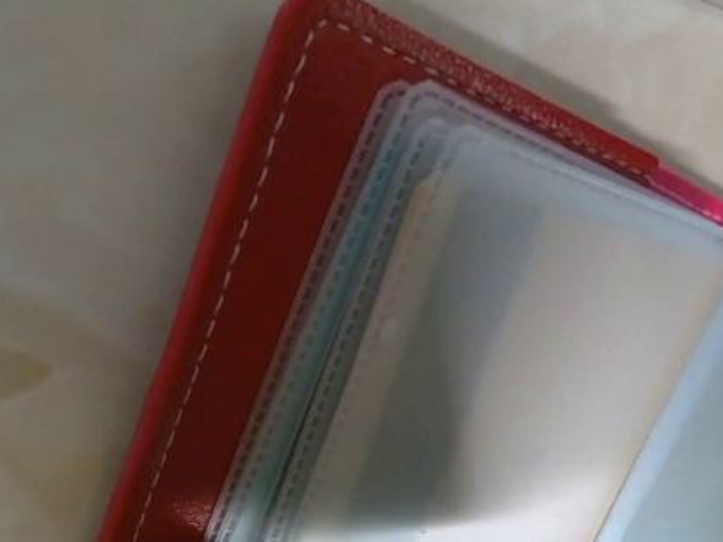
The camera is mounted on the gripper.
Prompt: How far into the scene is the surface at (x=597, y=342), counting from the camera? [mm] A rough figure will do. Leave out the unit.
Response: 102

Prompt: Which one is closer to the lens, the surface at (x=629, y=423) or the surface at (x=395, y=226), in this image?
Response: surface at (x=395, y=226)

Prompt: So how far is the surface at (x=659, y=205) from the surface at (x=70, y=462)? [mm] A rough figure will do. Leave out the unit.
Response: 87

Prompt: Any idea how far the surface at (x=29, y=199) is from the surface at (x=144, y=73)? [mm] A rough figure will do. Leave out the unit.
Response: 18

